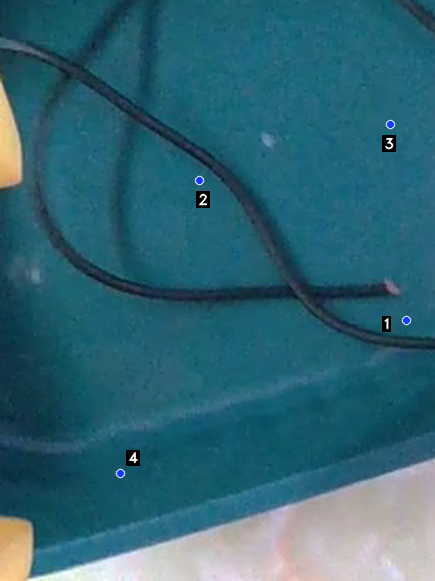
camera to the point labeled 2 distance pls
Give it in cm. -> about 22.9 centimeters
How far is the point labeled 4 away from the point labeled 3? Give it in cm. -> about 12.0 centimeters
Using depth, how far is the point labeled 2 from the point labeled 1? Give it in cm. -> about 7.0 centimeters
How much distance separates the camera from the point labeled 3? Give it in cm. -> about 22.8 centimeters
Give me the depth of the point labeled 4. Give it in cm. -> about 20.3 centimeters
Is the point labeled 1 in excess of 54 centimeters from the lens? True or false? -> false
